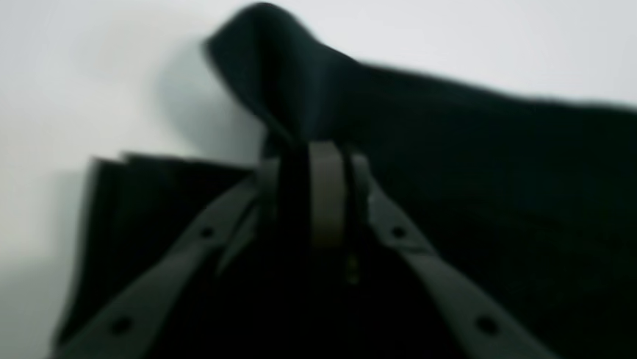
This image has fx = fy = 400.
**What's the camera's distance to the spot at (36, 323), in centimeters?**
11 centimeters

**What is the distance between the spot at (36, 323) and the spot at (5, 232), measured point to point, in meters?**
0.03 meters

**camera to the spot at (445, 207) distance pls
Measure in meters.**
0.13 meters

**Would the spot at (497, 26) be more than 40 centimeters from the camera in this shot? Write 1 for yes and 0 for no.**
0

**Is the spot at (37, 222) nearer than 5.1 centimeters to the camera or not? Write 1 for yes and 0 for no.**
0

